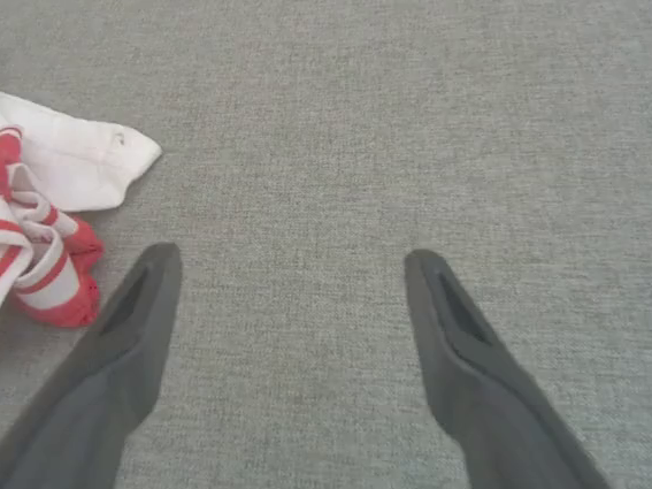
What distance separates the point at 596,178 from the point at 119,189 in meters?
0.170

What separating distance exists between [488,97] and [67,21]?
0.217 metres

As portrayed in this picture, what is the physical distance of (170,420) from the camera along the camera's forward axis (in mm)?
176

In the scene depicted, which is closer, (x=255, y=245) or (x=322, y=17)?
(x=255, y=245)

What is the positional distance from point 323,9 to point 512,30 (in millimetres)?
83

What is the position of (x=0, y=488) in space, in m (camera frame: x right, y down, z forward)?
(-0.035, 0.026, 0.060)

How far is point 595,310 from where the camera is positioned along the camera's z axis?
17.6 cm

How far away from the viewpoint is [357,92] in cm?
22.7

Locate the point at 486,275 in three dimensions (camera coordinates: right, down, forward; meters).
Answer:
(0.051, 0.009, 0.185)

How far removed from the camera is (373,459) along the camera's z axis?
6.48 inches

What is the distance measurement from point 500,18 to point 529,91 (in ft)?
0.141

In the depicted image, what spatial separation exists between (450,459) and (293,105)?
14.1 centimetres

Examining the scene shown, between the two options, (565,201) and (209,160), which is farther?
(209,160)

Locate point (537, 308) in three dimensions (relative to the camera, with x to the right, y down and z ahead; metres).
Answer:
(0.064, 0.019, 0.178)

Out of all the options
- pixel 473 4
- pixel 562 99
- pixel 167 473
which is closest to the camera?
pixel 167 473

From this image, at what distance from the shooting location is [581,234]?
7.39 inches

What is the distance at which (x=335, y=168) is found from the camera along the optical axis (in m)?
0.211

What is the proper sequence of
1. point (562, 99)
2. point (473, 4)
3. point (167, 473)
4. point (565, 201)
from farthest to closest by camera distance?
point (473, 4) → point (562, 99) → point (565, 201) → point (167, 473)

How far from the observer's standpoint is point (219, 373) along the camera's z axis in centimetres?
18.0

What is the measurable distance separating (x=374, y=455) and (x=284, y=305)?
0.172 ft

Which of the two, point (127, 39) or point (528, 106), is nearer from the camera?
point (528, 106)

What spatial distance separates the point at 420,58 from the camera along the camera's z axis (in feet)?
0.765

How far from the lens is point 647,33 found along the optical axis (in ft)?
0.739
